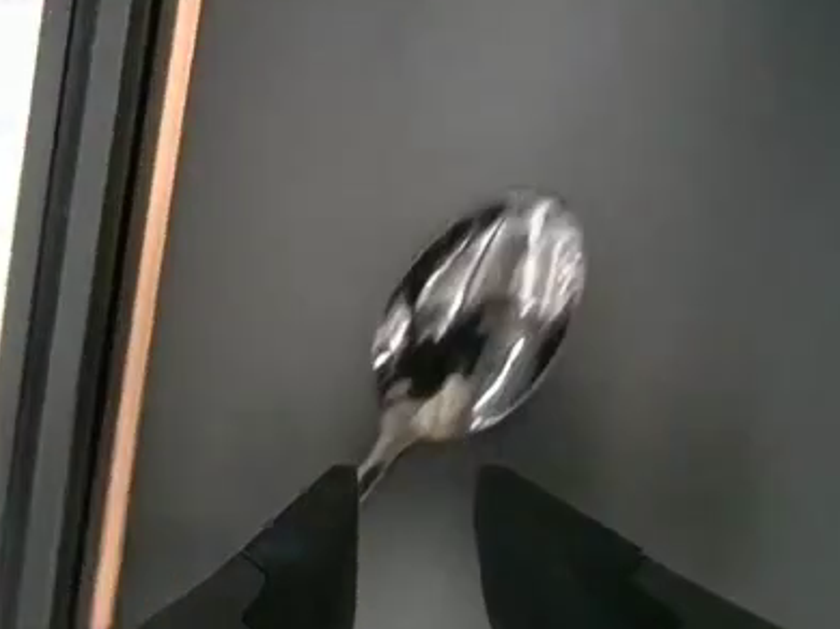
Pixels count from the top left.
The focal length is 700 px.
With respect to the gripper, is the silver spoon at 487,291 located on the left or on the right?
right

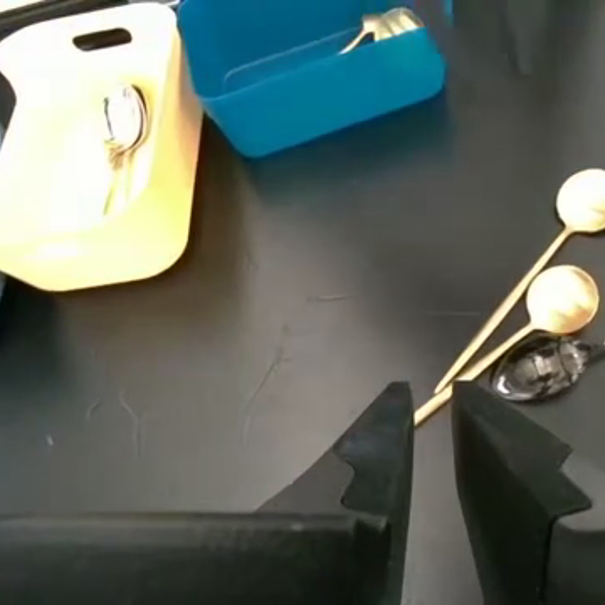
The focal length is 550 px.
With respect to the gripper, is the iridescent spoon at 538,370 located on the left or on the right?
right

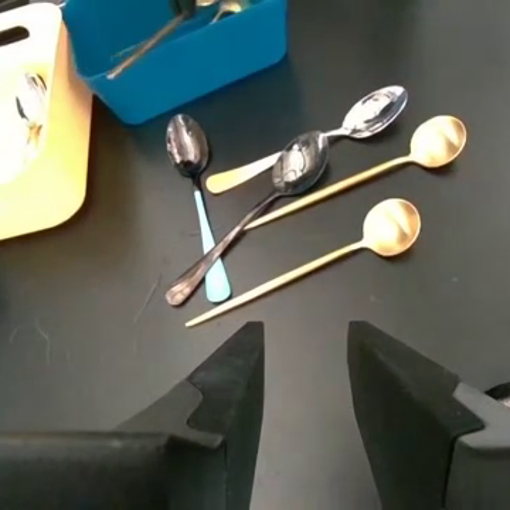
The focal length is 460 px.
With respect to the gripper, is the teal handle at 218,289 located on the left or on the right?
left

